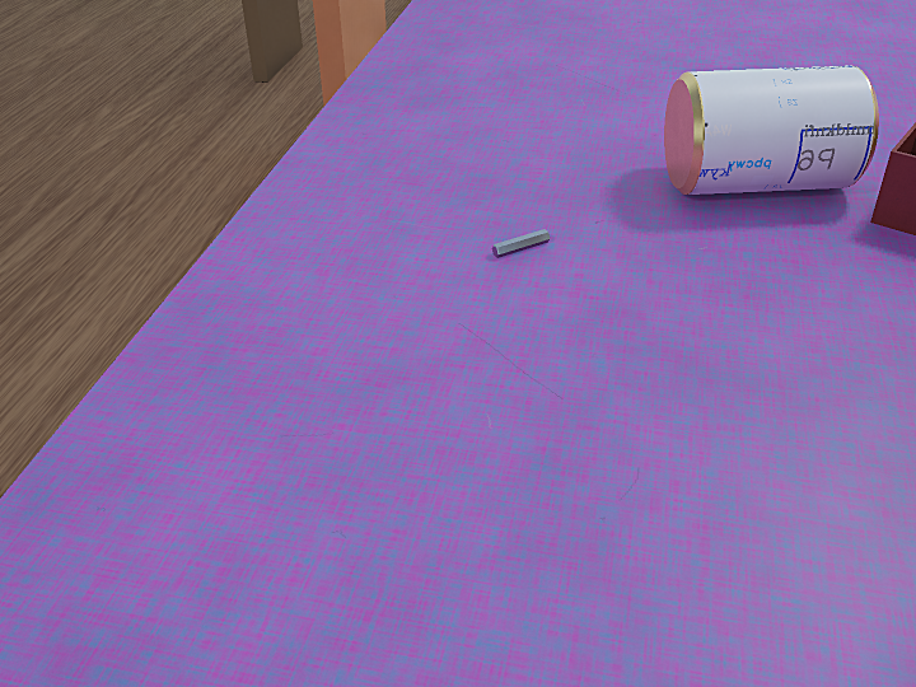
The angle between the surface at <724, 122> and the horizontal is 56°.
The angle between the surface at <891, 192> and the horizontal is 90°.
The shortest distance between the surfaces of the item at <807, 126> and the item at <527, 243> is 0.09 metres.
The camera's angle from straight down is 53°.
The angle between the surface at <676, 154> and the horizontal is 90°.
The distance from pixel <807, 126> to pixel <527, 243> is 0.18 metres.
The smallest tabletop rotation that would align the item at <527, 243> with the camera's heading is 62°.
